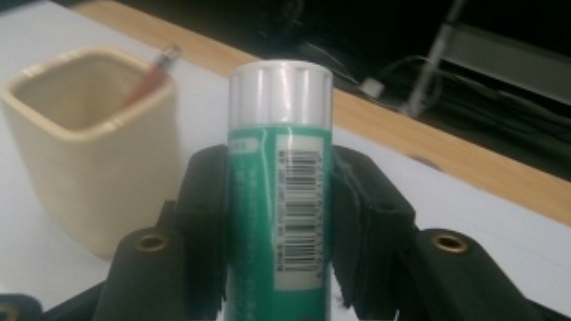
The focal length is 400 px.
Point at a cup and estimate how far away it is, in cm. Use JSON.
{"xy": [100, 148], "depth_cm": 20.5}
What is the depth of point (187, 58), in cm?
51.2
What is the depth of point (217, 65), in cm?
50.4
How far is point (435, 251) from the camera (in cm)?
6.7
